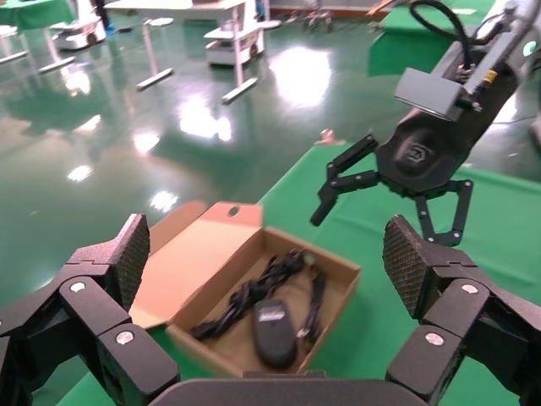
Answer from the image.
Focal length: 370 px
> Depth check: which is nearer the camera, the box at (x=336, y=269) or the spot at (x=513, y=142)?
the box at (x=336, y=269)
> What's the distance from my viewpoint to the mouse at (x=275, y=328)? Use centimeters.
50.2 cm
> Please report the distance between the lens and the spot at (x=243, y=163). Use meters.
2.468 m
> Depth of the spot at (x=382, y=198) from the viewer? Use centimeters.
78.1 cm
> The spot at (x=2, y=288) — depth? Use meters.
1.597 m
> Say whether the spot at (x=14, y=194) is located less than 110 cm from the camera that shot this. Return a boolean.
false
